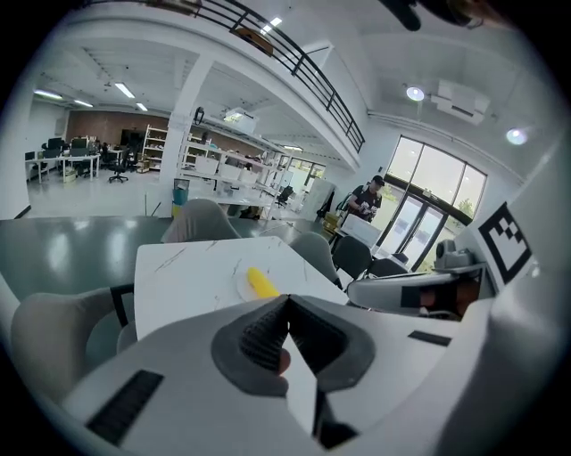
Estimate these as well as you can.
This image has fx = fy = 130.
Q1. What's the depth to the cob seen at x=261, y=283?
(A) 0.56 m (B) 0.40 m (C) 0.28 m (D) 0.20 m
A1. B

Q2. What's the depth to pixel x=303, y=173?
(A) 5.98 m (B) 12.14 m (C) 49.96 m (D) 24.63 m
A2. A

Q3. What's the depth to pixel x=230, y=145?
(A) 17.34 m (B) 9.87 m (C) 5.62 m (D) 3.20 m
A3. C

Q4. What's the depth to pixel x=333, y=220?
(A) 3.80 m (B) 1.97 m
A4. A

